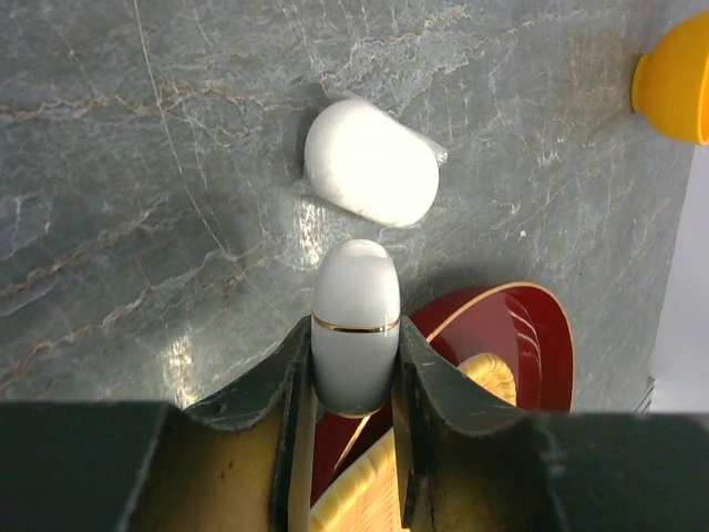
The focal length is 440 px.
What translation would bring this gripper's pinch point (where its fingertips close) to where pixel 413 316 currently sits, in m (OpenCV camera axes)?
(0.029, 0.007, 0.079)

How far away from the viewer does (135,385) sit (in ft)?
0.46

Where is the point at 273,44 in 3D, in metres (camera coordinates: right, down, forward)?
(-0.030, -0.077, 0.148)

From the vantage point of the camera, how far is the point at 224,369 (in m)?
0.16

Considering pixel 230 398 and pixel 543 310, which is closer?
pixel 230 398

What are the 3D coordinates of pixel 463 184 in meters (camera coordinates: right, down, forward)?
(0.057, -0.047, 0.242)

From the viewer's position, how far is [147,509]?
0.04 metres

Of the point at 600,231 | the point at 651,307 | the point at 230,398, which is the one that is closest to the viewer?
the point at 230,398

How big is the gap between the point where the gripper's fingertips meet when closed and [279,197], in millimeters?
55

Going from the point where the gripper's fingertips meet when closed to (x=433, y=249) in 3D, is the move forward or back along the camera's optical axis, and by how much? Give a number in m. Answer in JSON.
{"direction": "forward", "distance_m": 0.086}

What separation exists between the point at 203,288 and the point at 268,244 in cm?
2.9

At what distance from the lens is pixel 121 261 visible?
0.425ft

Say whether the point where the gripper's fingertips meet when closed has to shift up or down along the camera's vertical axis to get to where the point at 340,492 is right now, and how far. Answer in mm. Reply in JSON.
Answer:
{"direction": "down", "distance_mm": 68}

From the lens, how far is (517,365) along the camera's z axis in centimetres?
33.8

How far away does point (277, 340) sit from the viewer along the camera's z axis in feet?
0.58

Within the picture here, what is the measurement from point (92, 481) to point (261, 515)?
0.144ft

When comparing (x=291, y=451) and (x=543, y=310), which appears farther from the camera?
(x=543, y=310)

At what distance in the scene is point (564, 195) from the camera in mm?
338

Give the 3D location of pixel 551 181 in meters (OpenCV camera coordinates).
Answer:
(0.140, -0.064, 0.317)

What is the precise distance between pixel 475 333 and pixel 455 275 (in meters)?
0.05

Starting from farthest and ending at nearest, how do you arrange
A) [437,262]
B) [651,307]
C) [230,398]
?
1. [651,307]
2. [437,262]
3. [230,398]

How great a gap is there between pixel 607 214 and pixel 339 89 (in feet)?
1.15

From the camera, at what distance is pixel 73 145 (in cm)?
11.5

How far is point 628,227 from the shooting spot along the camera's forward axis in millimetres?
471

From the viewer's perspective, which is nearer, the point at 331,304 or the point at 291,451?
the point at 291,451

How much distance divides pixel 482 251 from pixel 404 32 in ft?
0.45
